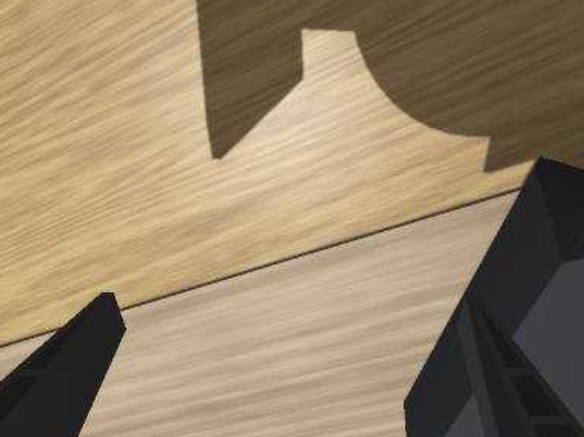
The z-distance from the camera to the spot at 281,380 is 20 centimeters.
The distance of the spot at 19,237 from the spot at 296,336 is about 11 centimeters.
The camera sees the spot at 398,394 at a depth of 19 centimeters.
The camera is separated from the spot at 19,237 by 18 centimeters.
